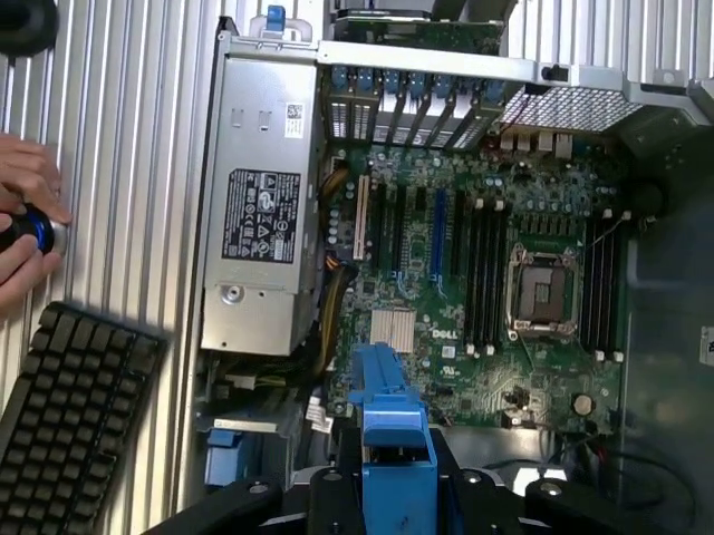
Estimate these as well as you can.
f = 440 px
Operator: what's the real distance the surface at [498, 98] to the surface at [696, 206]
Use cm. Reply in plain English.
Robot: In the real scene, the surface at [498, 98] and the surface at [696, 206] are separated by 20.6 cm, point to point.
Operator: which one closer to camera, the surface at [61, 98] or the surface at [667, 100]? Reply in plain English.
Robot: Between the surface at [667, 100] and the surface at [61, 98], the nearer to the camera turns out to be the surface at [667, 100].
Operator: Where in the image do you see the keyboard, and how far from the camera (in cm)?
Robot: [67, 424], 43.2 cm
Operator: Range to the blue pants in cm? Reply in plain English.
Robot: I can't tell, because I don't see any blue pants.
